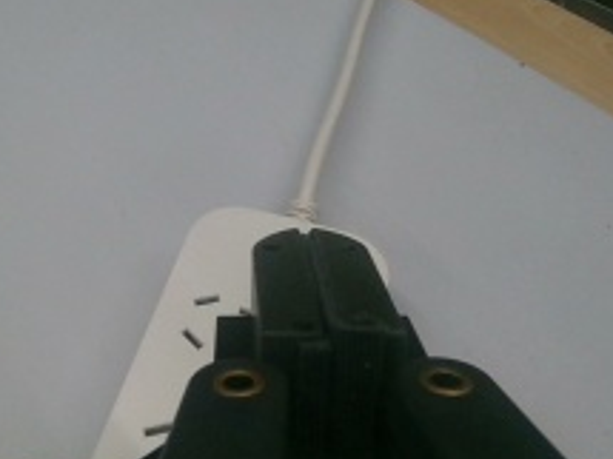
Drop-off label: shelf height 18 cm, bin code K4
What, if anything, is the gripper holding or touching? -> Its black fingers are over the white power strip, but it isn't clear whether they are touching or holding anything.
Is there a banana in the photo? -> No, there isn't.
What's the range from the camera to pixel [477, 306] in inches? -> 9.3 in
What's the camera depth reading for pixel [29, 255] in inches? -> 8.7 in
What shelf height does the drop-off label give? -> 18 cm
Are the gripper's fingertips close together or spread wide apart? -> Close together
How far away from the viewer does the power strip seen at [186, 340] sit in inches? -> 7.0 in
